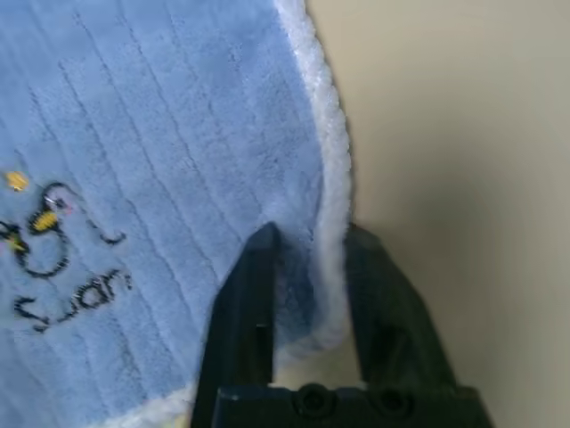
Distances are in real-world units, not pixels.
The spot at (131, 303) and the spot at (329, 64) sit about 10.6 centimeters from each other.
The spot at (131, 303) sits 11.3 centimeters from the camera.
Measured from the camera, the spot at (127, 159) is 11.0 centimeters away.
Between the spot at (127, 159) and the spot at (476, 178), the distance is 13.0 centimeters.
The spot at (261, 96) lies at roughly 11.4 centimeters from the camera.
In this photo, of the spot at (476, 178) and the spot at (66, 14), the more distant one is the spot at (476, 178).
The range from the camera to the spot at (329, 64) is 12.6 centimeters.
